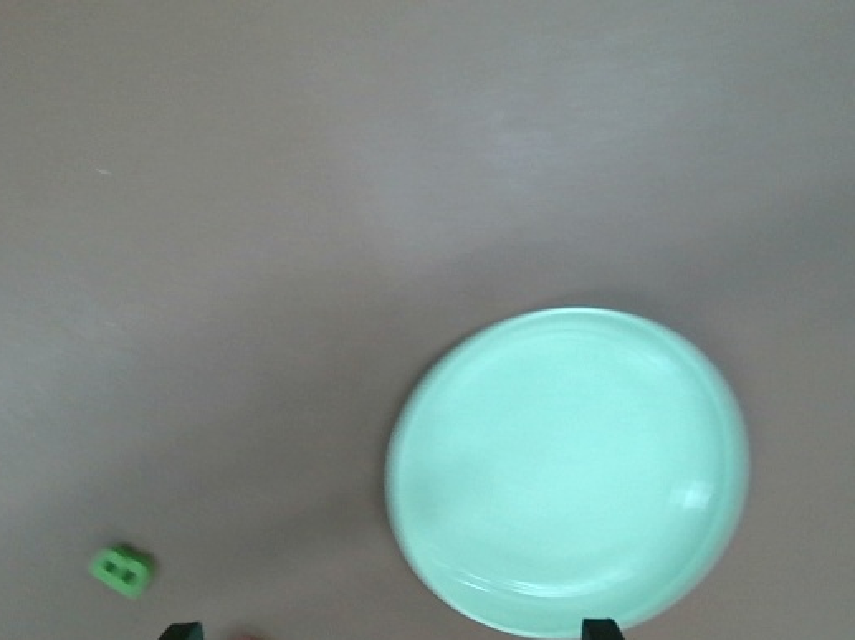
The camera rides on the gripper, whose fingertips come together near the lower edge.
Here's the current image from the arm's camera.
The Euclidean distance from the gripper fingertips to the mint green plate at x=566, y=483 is 236 millimeters.
